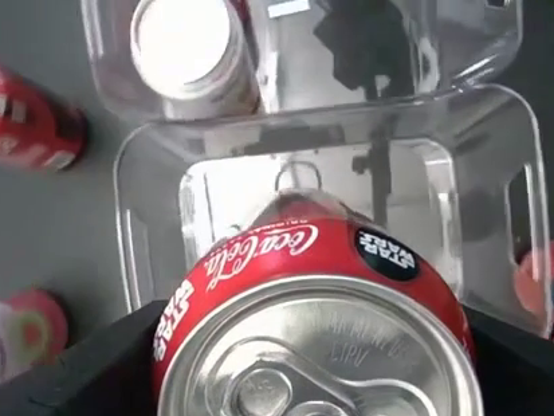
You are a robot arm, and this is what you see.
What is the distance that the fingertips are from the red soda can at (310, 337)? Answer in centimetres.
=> 3.6 centimetres
